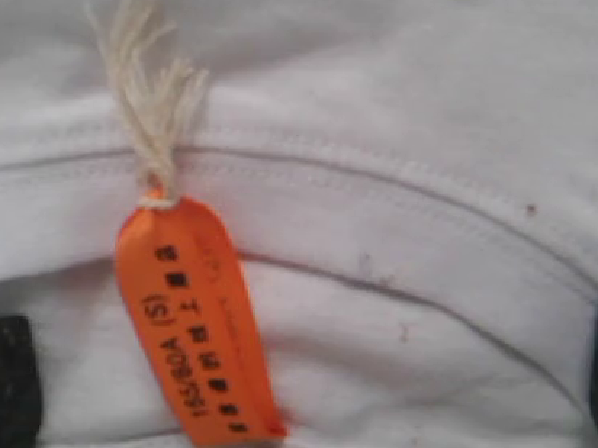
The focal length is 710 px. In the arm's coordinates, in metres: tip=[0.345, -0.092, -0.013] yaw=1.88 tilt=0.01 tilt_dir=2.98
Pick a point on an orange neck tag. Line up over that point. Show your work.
Orange neck tag: pixel (199, 321)
Where the gripper would land: (315, 355)
Offset right in the image ≈ -0.018 m
Offset up in the image ≈ 0.012 m
Image right, in the arm's axes = (cos(yaw), sin(yaw)) = (cos(1.88), sin(1.88)) = (-0.304, 0.953)
Image up, in the arm's axes = (-sin(yaw), cos(yaw)) = (-0.953, -0.304)
Move = offset right × image right + offset up × image up = -0.018 × (-0.304, 0.953) + 0.012 × (-0.953, -0.304) = (-0.006, -0.021) m
Target = tip + move = (0.345, -0.092) + (-0.006, -0.021) = (0.339, -0.113) m
Distance to move = √((-0.006)² + (-0.021)²) = 0.022 m
Lined up before moving (within 0.02 m)? 0.022 ≥ 0.02, so no
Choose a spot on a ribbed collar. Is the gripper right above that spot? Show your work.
Ribbed collar: pixel (424, 221)
Where the gripper would land: (315, 355)
Offset right in the image ≈ 0.017 m
Offset up in the image ≈ 0.025 m
Image right, in the arm's axes = (cos(yaw), sin(yaw)) = (cos(1.88), sin(1.88)) = (-0.304, 0.953)
Image up, in the arm's axes = (-sin(yaw), cos(yaw)) = (-0.953, -0.304)
Move = offset right × image right + offset up × image up = 0.017 × (-0.304, 0.953) + 0.025 × (-0.953, -0.304) = (-0.029, 0.009) m
Target = tip + move = (0.345, -0.092) + (-0.029, 0.009) = (0.316, -0.083) m
Distance to move = √((-0.029)² + 0.009²) = 0.030 m
Lined up (within 0.02 m)? 0.030 ≥ 0.02, so no
